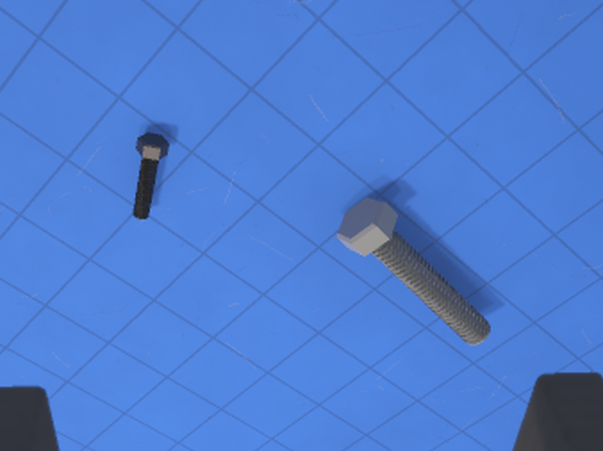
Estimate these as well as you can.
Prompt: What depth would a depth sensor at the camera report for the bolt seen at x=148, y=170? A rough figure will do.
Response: 342 millimetres.

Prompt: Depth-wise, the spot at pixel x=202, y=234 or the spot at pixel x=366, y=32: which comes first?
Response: The spot at pixel x=366, y=32.

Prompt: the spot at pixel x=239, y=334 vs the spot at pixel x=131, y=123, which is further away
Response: The spot at pixel x=239, y=334.

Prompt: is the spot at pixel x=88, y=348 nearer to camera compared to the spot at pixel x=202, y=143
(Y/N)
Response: N.

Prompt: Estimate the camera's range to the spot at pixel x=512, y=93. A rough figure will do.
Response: 346 millimetres.

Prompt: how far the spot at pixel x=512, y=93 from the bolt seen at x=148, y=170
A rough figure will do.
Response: 162 millimetres.

